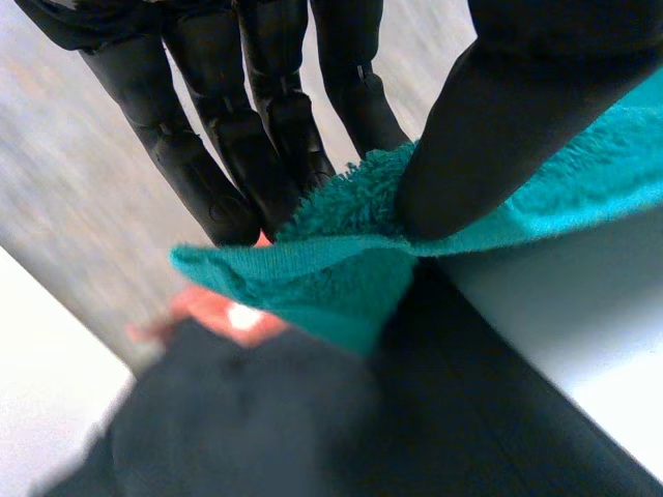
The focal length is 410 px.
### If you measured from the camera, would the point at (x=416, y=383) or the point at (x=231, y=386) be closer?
the point at (x=416, y=383)

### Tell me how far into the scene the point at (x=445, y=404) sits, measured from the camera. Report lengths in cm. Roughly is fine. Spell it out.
twenty centimetres

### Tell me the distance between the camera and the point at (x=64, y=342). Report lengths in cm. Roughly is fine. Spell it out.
fifty-seven centimetres

